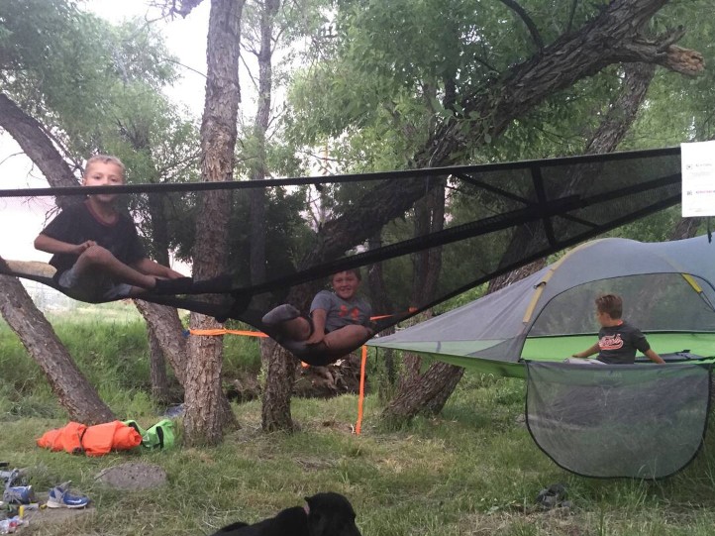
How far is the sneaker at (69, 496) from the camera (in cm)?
314.6
